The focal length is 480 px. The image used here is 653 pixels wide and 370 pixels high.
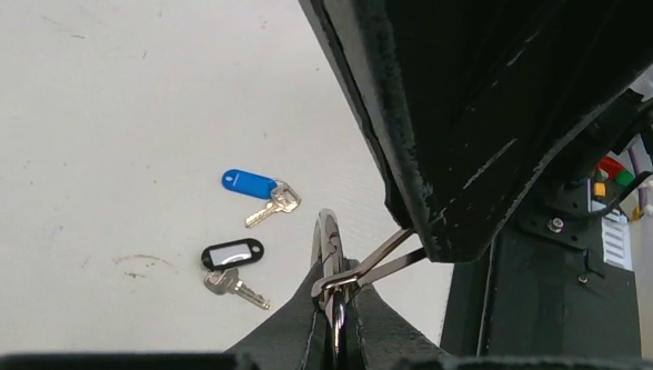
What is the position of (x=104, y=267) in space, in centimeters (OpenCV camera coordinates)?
(-16.2, 6.0, 35.4)

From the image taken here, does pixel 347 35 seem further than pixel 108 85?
No

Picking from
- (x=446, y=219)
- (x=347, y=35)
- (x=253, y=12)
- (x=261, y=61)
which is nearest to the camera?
(x=347, y=35)

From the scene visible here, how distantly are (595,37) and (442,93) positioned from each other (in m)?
0.027

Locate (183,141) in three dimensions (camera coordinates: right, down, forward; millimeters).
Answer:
(-126, -38, 436)

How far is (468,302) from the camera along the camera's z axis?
1.273ft

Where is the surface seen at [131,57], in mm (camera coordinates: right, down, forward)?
(-192, -126, 490)

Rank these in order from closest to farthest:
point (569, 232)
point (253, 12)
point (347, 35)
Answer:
point (347, 35) → point (569, 232) → point (253, 12)

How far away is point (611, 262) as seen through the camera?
0.431 m

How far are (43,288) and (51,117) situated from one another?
0.165 metres

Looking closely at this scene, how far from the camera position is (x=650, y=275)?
43.0cm

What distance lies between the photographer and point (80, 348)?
0.318 meters

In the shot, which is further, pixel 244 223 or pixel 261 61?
pixel 261 61

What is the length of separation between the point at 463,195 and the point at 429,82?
0.090ft

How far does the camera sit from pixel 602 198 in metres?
0.490

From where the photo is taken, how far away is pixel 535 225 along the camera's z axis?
17.22 inches

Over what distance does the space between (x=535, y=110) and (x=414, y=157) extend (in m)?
0.024

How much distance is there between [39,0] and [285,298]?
1.363 ft

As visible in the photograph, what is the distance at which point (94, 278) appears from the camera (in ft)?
1.143

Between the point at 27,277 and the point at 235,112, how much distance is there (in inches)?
8.71

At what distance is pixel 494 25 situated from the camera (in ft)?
0.232

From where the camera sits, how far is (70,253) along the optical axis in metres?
0.357
